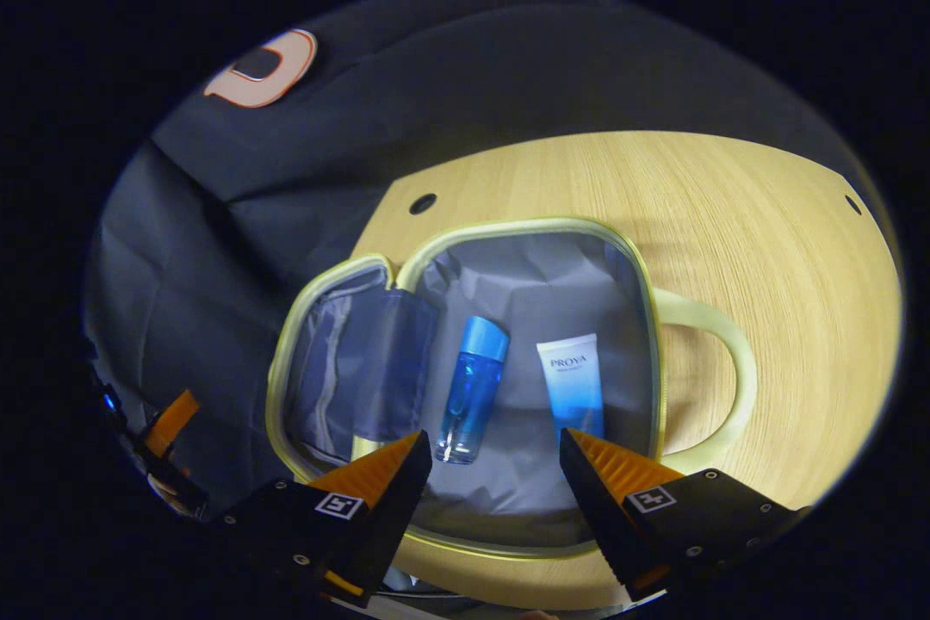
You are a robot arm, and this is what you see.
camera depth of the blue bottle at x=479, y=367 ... 23.7 cm
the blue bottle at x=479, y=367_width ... 3.9 cm
